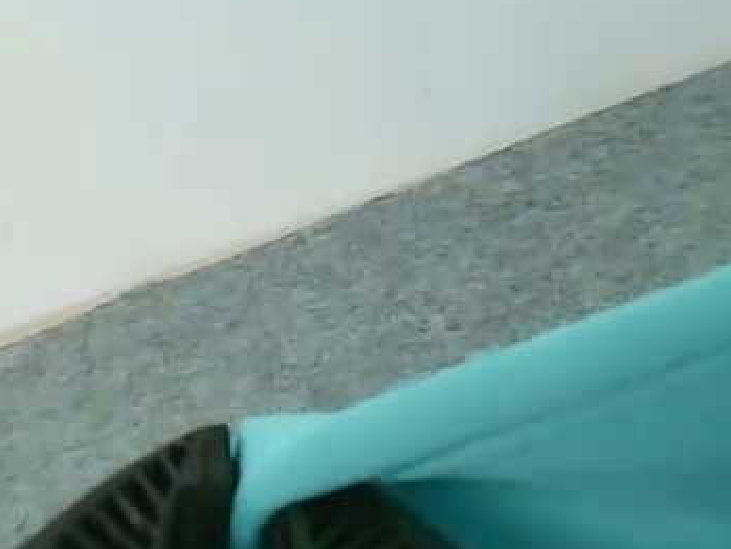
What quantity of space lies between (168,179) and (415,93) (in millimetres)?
128

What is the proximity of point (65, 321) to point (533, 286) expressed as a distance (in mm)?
245

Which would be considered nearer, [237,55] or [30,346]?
[237,55]

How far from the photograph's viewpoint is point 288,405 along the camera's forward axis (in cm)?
40.0

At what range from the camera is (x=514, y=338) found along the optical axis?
390mm

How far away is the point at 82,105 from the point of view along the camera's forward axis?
428mm

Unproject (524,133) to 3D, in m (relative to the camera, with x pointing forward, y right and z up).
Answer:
(0.484, 0.080, 0.071)

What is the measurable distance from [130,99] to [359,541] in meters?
0.359

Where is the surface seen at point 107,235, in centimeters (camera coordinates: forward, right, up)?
(47.1, -13.1, 2.0)

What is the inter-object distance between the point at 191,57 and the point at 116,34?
0.035m

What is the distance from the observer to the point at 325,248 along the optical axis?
47.0cm

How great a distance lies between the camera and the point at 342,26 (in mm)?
435

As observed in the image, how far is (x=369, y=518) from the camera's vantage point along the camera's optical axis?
0.112m

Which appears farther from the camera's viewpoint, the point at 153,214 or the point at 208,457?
the point at 153,214

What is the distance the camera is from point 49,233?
46.3 centimetres

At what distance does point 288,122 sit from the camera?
0.457 m

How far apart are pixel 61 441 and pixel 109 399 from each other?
29 mm

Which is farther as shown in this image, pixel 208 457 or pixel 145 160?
pixel 145 160

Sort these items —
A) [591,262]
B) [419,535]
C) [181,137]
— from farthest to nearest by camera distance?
[181,137]
[591,262]
[419,535]

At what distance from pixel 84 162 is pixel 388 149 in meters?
0.149

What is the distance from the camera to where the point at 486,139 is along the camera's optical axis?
0.482 metres

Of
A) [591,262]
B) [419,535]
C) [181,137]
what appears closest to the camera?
[419,535]

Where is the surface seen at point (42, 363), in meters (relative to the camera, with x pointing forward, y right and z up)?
(0.472, -0.165, -0.045)
